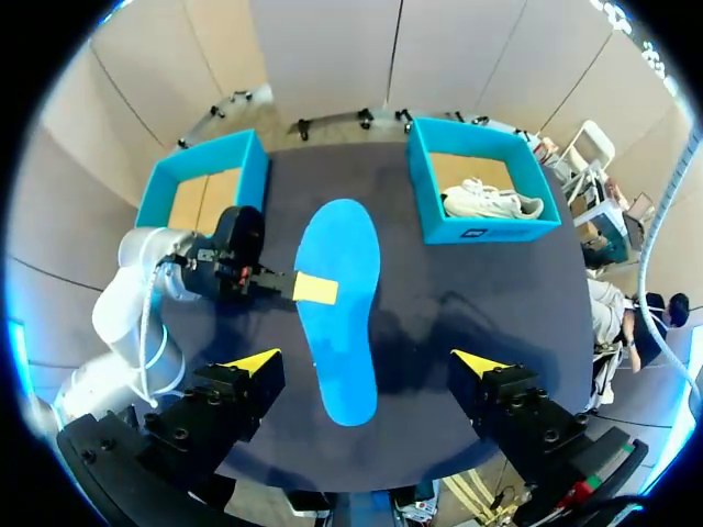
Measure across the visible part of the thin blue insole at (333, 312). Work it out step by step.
Real size ≈ 6.9 cm
Edge pixels: (298, 312), (368, 312)
Size in pixels = 368 - 298 = 70 px
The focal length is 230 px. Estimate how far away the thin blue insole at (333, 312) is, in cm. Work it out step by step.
Distance from the camera = focal length × real size / size in pixels = 230 × 6.9 / 70 = 22.7 cm
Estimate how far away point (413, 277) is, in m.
0.531
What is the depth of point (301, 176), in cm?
58.1
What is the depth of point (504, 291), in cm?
53.5
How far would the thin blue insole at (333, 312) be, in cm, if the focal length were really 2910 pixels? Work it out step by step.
Distance from the camera = focal length × real size / size in pixels = 2910 × 6.9 / 70 = 286.8 cm
